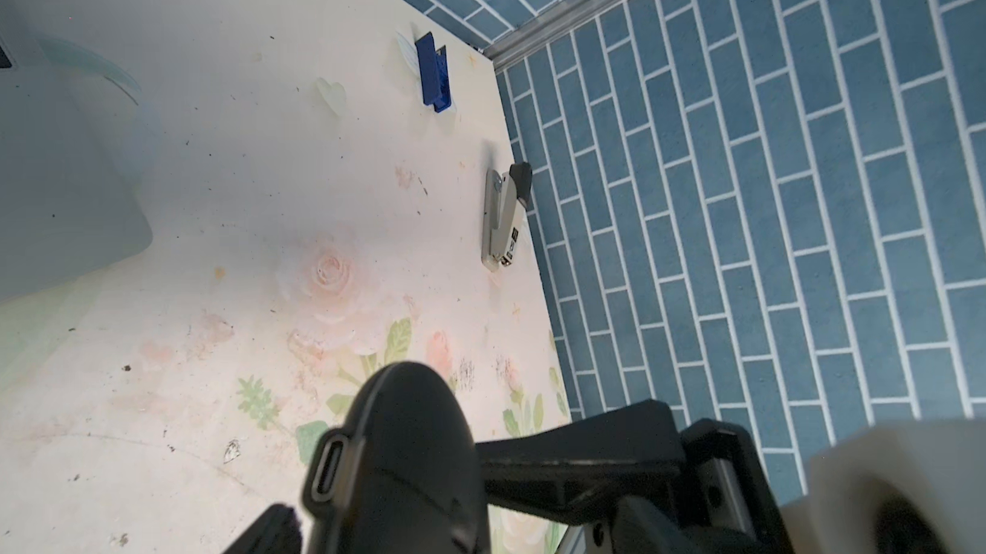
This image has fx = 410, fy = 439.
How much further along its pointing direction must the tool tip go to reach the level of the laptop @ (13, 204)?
4.8 in forward.
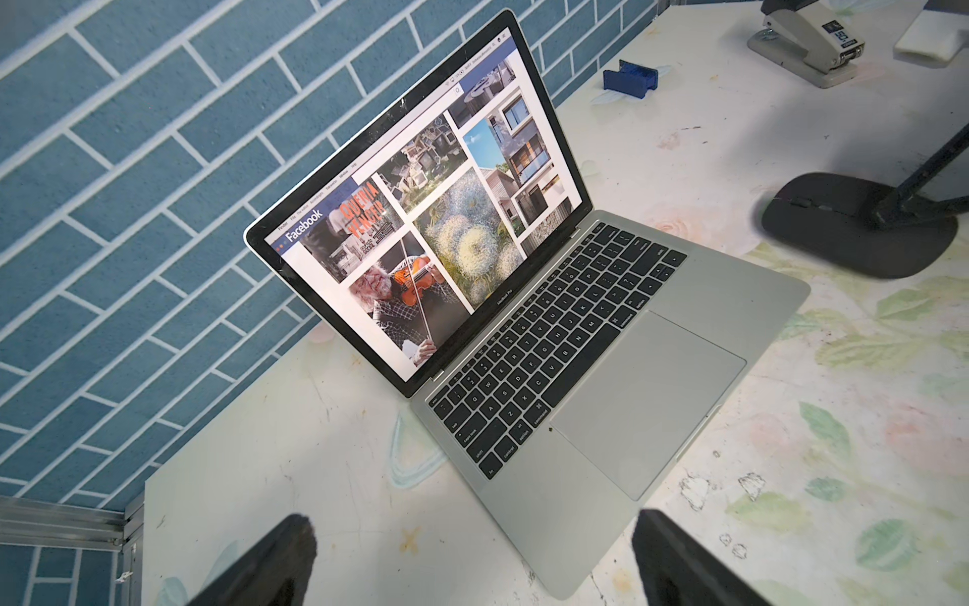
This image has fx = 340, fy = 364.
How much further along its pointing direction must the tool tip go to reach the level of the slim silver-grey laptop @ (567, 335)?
9.2 in forward.
